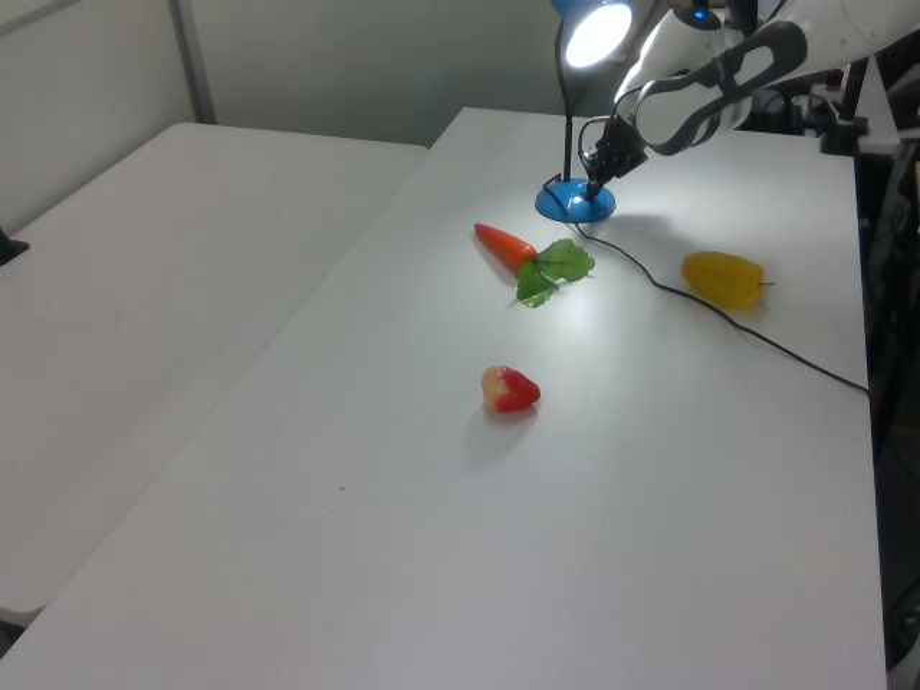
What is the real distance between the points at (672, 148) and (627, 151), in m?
0.190
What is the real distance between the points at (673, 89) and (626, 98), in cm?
16.5
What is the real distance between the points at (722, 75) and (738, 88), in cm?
2.6
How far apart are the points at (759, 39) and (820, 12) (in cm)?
6.9
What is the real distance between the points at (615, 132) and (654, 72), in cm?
12.7
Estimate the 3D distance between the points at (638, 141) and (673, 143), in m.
0.185
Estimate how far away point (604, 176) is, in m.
1.429
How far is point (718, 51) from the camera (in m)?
1.181
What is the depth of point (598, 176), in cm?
142.8
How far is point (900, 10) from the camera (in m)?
0.945
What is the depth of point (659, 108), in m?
1.142
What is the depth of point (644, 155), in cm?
142.2
